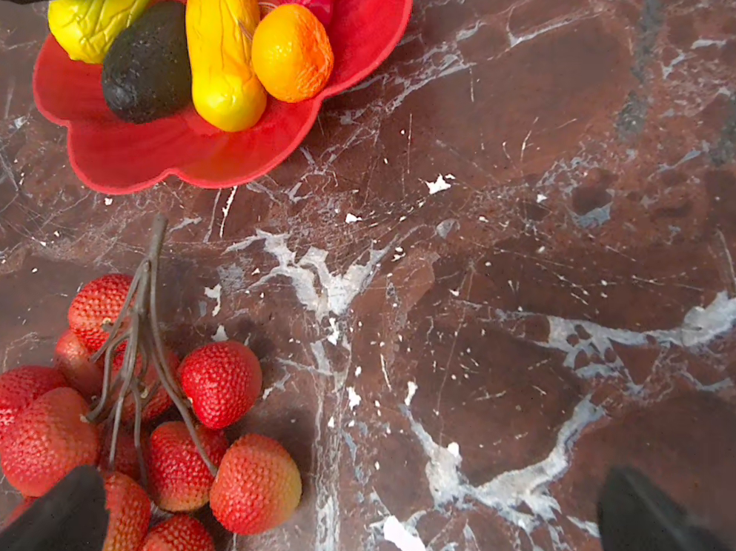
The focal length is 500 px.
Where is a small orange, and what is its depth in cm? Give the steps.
Pixel: (293, 59)
Edges: (265, 16), (318, 92)
Size in pixels = sqrt((318 - 265)^2 + (92 - 16)^2) = 93 px
True size: about 5.1 cm
Distance from the camera = focal length * true size / size in pixels = 500 * 5.1 / 93 = 27.4 cm
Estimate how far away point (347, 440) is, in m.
0.24
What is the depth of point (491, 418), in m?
0.23
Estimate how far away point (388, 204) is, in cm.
27.5
